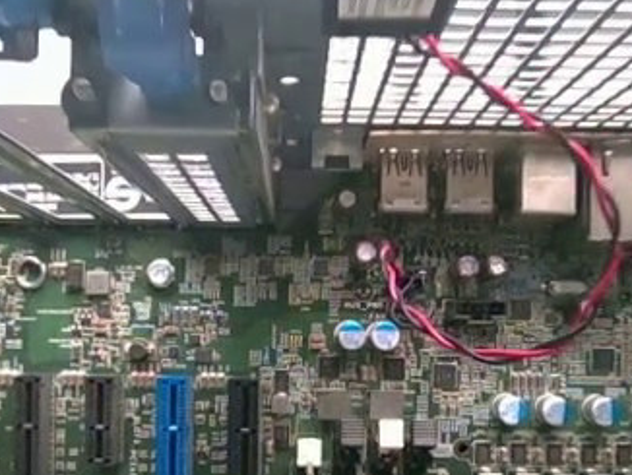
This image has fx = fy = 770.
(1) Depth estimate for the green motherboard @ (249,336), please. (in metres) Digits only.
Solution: 0.222
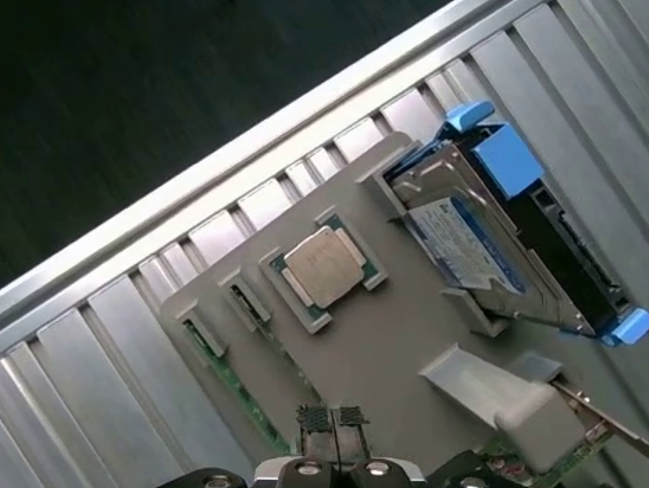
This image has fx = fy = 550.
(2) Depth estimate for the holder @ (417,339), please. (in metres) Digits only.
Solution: 0.375
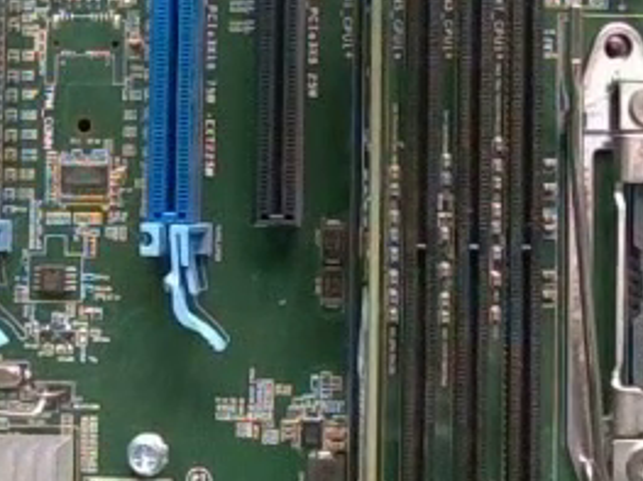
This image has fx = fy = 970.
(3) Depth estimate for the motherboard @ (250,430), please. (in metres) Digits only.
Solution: 0.195
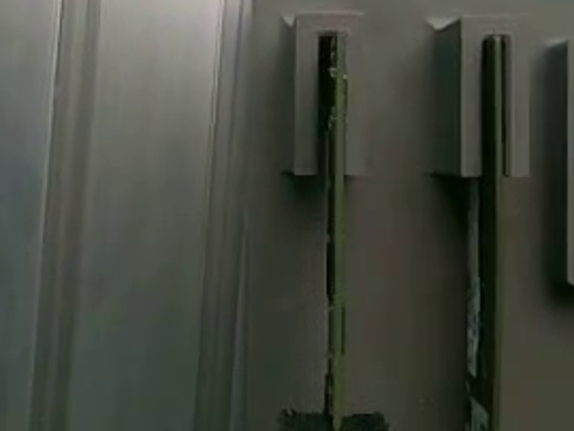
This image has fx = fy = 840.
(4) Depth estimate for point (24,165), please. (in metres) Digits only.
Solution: 0.207
